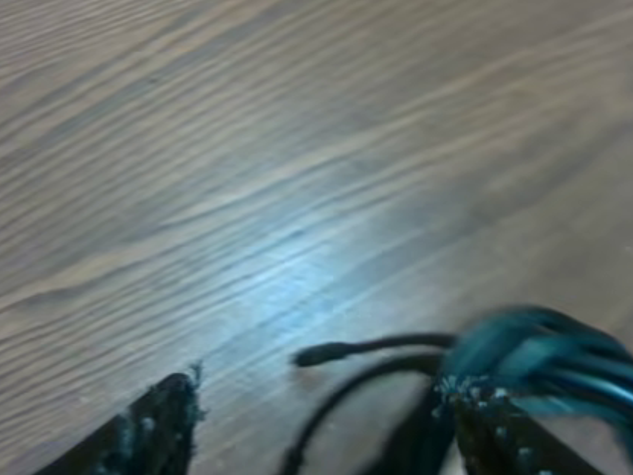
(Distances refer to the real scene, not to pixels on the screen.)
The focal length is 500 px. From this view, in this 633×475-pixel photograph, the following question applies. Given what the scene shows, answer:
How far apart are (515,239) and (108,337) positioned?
22.0 cm

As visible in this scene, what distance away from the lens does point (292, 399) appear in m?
0.24

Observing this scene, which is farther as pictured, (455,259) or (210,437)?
(455,259)

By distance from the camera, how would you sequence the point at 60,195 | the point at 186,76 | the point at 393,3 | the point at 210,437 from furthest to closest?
the point at 393,3
the point at 186,76
the point at 60,195
the point at 210,437

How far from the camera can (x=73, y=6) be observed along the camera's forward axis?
0.30 m

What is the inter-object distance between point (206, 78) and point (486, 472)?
267 millimetres

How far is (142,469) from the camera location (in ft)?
0.24

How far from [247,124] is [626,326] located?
0.782 feet

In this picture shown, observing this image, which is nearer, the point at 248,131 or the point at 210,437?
the point at 210,437

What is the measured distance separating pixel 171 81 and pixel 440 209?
17.3 cm

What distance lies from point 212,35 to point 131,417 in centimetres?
27.5

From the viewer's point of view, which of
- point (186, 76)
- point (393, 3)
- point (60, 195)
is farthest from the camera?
point (393, 3)

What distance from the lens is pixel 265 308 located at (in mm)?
253

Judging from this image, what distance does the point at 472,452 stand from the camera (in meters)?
0.09

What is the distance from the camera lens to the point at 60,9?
0.992 feet

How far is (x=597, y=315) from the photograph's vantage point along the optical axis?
0.862 ft

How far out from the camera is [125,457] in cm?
6.7

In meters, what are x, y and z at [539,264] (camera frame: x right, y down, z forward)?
(0.124, 0.015, 0.270)

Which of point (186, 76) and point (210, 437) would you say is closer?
point (210, 437)

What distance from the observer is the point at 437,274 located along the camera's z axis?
0.26m

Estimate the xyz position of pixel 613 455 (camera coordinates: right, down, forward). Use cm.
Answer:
(14.9, 10.9, 24.1)

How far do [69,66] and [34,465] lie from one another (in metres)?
0.21

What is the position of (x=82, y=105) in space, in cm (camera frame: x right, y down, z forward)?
(-13.2, -7.5, 28.3)
